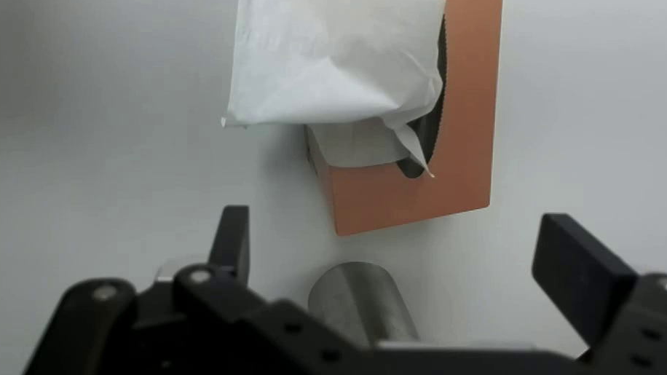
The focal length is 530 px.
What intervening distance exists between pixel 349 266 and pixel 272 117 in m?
0.33

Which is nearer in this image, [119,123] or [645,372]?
[645,372]

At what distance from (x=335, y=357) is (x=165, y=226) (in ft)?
1.43

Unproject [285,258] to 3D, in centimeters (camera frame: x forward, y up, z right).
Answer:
(54.2, -7.2, -4.9)

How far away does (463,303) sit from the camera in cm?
63.0

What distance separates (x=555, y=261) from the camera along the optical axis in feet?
0.51

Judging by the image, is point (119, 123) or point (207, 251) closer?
point (119, 123)

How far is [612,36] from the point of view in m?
0.50

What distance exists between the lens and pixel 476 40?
33.3 centimetres

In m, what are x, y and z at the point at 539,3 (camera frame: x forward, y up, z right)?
(0.465, 0.158, 0.175)

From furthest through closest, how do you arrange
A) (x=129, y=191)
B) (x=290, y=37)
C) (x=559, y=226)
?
(x=129, y=191) → (x=290, y=37) → (x=559, y=226)

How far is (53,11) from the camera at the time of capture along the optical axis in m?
0.38

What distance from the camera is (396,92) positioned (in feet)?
0.86

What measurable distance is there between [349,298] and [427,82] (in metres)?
0.30

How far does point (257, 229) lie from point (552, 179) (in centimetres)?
30.6

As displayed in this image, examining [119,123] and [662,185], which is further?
[662,185]

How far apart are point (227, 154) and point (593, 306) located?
1.225 feet

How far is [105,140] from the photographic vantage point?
1.435 feet

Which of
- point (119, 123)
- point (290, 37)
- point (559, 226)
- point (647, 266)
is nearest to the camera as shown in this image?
point (559, 226)

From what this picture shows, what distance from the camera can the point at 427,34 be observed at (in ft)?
0.81

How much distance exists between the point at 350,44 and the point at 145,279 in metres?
0.37

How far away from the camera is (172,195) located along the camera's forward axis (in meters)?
0.48

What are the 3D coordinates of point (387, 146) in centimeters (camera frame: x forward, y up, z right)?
(35.3, 2.7, 3.5)
